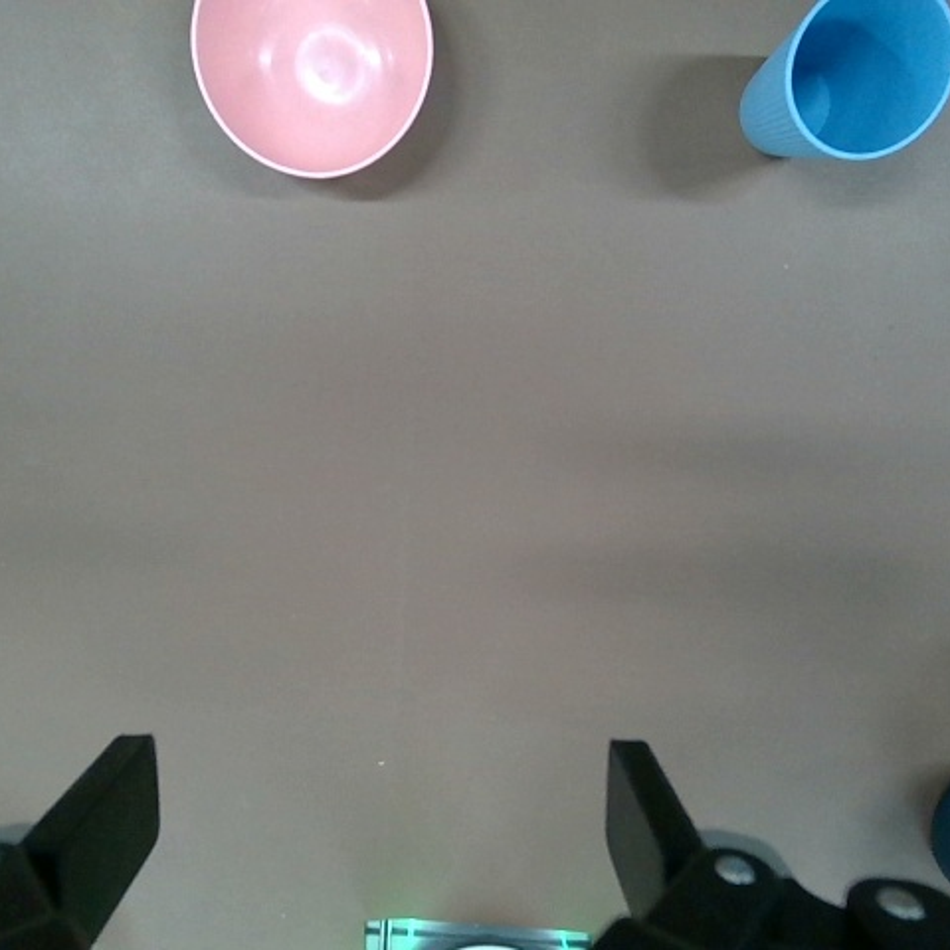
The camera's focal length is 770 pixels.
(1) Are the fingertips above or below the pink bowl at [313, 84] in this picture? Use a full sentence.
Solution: The fingertips appear below the pink bowl at [313, 84] in the picture.
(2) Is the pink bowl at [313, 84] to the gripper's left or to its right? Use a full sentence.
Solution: To bring the tool in line with the pink bowl at [313, 84], nudge it left.
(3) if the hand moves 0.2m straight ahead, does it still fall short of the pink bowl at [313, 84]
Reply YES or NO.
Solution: YES
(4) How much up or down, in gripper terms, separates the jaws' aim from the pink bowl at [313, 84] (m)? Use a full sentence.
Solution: In the end effector frame, the vertical misalignment between the approach axis and the pink bowl at [313, 84] is 0.265m up.
